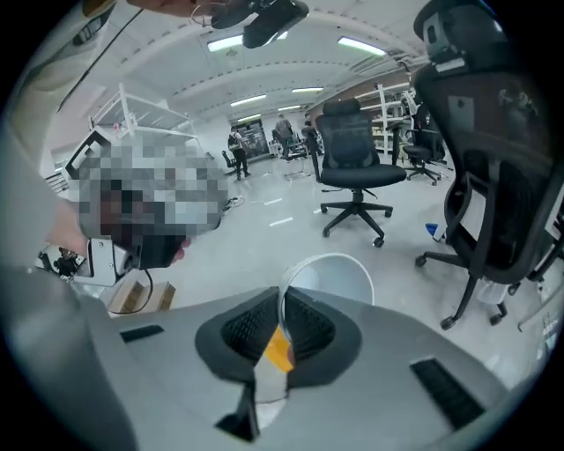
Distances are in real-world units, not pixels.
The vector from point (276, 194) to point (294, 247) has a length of 49in.
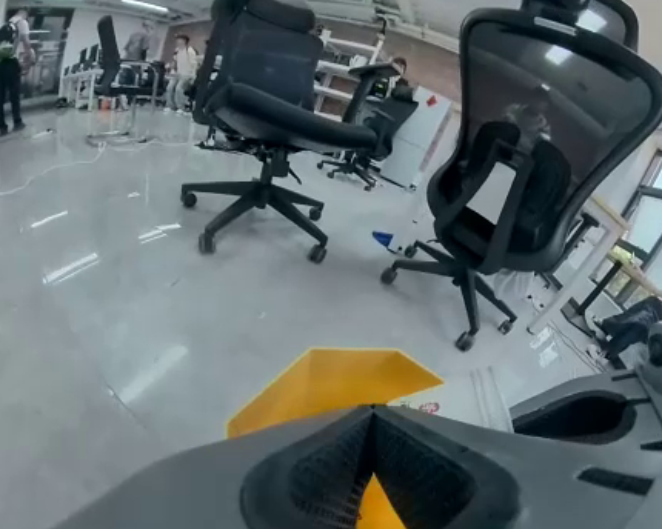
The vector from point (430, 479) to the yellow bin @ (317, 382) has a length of 7in.
